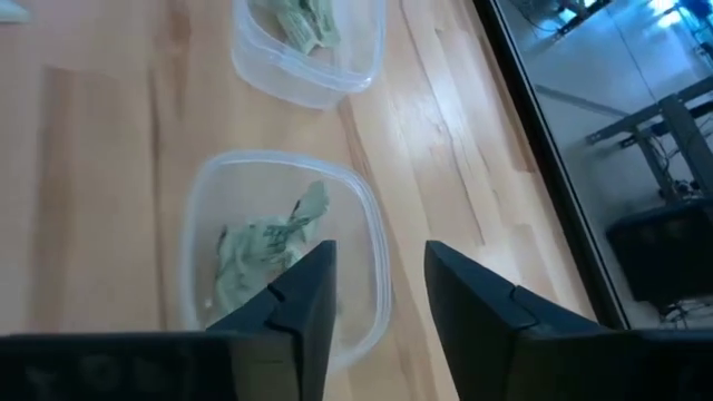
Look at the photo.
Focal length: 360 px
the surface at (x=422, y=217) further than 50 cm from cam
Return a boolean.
False

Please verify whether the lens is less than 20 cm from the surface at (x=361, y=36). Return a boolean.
False

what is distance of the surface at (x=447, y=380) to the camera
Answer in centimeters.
Roughly 22.2 cm from the viewpoint.

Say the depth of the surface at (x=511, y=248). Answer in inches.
Its depth is about 11.9 in.

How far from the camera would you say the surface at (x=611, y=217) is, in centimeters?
222.0 cm.

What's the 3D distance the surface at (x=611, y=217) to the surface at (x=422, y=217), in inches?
Straight line: 98.1 in.

